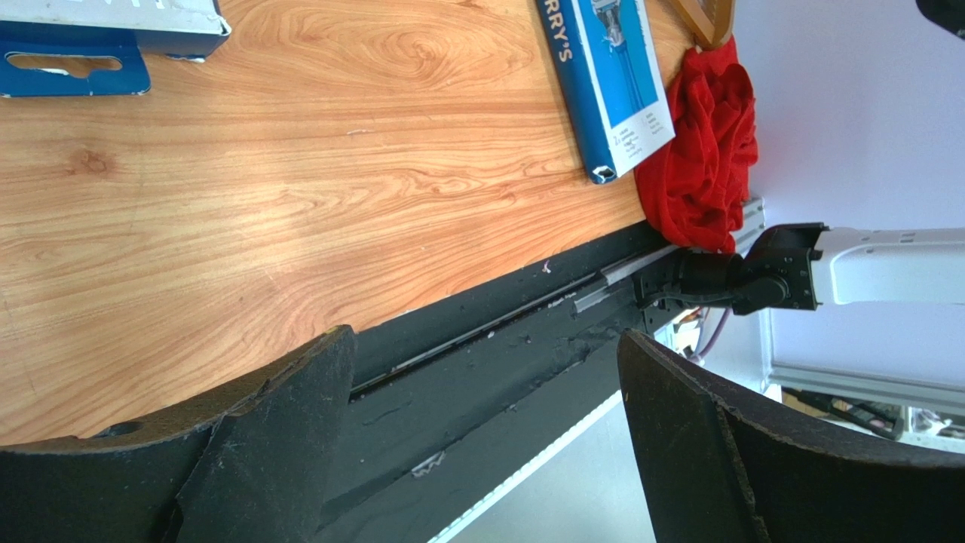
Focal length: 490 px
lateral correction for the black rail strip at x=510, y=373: right
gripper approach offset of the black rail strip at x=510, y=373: 109 mm
